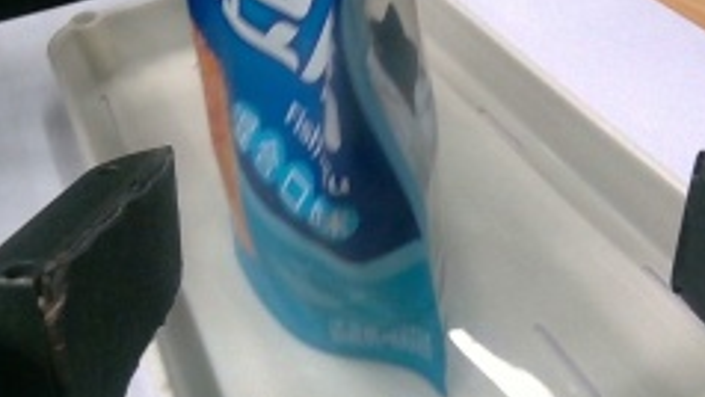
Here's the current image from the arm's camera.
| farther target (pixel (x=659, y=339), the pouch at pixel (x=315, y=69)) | Pixel (x=659, y=339) |
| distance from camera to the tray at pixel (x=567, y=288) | 0.263 meters |
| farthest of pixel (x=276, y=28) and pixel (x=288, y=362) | Pixel (x=288, y=362) |
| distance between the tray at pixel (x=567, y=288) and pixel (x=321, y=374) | 0.105 meters |
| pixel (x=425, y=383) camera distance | 0.241 meters |
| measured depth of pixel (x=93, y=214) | 0.074 meters |
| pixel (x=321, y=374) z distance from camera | 0.246 meters |
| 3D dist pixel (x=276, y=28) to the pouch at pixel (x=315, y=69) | 0.017 meters |
